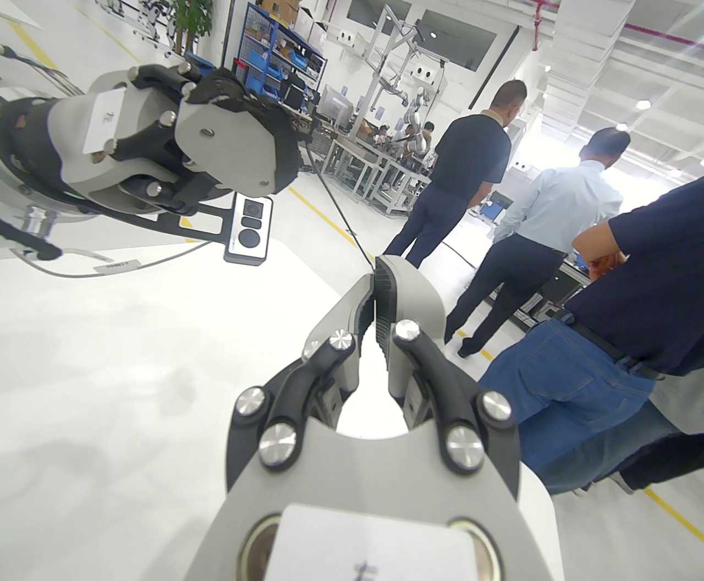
Find the distance between the spot at <171, 39> and the camera. No need to be exact.
Answer:
about 14 feet
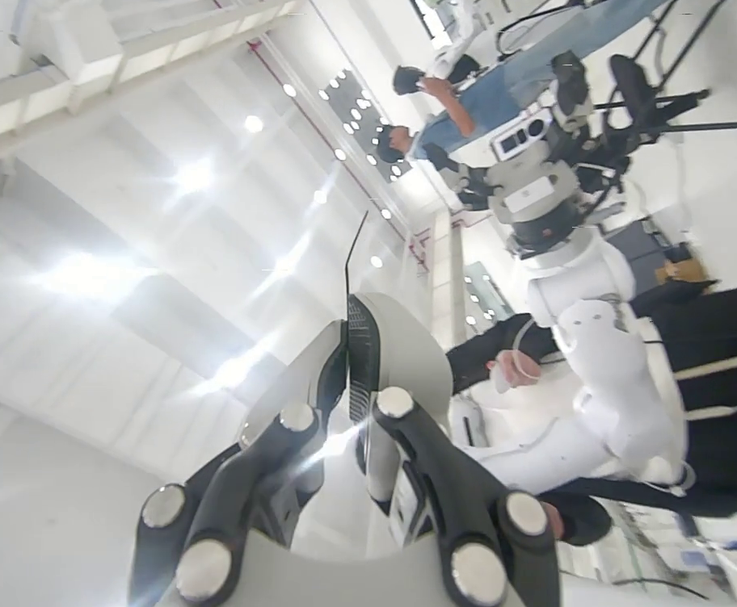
Find the distance between the spot at <680, 210> and the camera. No need to be exact.
Answer:
about 12 feet
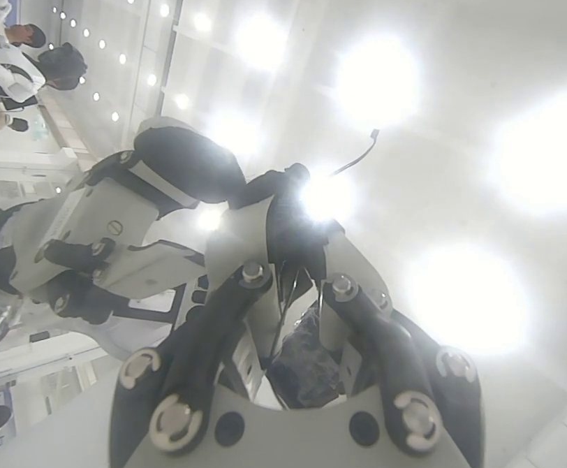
Find the distance between the spot at <419, 138> and the camera. No need to be exact.
Answer:
about 14 feet
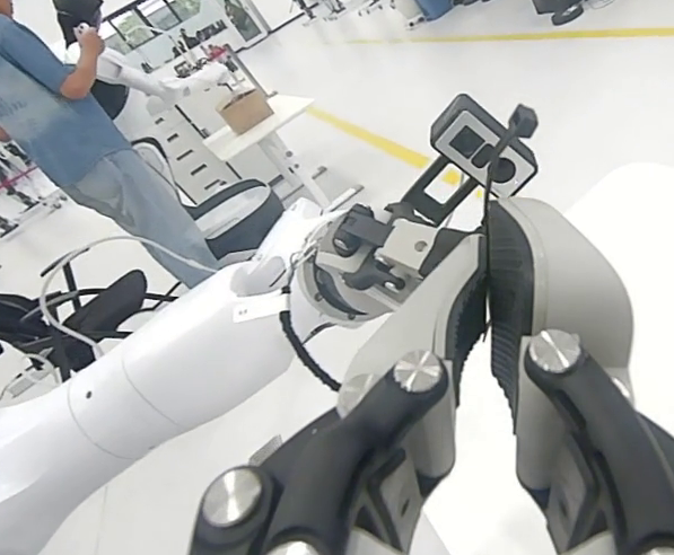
Find the distance between the spot at <224, 150> and the camera. No need to be exact.
Answer:
about 10 feet
